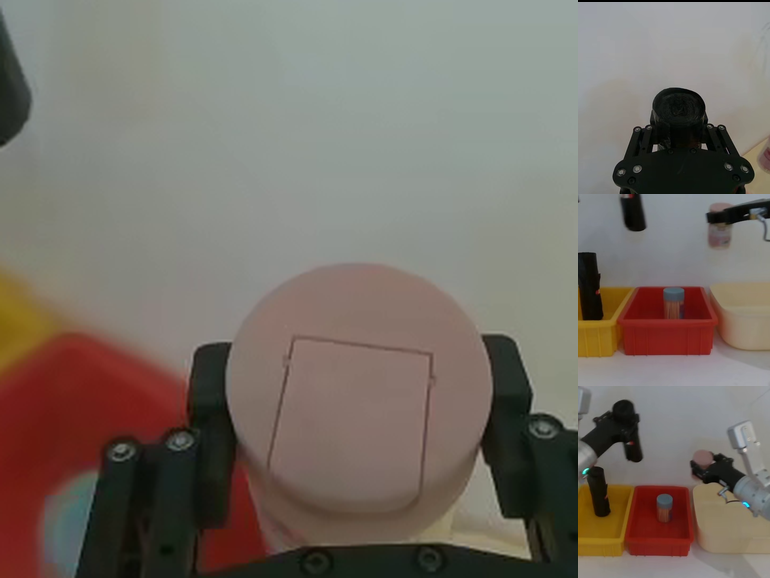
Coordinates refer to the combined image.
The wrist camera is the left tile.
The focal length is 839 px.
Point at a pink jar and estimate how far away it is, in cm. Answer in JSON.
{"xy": [357, 424], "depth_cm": 14.9}
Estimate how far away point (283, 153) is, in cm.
35.7
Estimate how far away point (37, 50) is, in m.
0.404
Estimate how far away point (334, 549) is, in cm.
11.3
